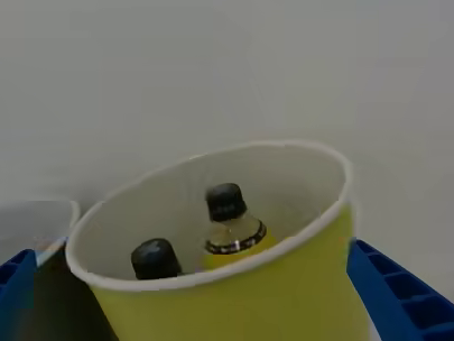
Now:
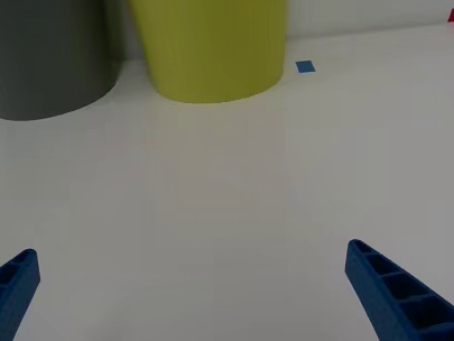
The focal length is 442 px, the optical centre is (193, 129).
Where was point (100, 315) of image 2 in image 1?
out of view
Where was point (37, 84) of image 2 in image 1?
out of view
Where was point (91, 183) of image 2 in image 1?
out of view
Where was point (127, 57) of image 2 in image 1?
out of view
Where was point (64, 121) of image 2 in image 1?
out of view
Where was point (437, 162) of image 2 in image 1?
out of view
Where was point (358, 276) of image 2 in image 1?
on the gripper
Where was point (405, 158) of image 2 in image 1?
out of view
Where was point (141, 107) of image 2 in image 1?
out of view
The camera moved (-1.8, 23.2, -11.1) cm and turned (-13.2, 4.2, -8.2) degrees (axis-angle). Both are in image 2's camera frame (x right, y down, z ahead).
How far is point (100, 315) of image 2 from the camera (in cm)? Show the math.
Match in image 1: out of view, so can't triangulate
Estimated depth ≈ 24.7 cm
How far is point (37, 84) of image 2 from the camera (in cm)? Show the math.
Match in image 1: out of view, so can't triangulate
Estimated depth ≈ 47.0 cm
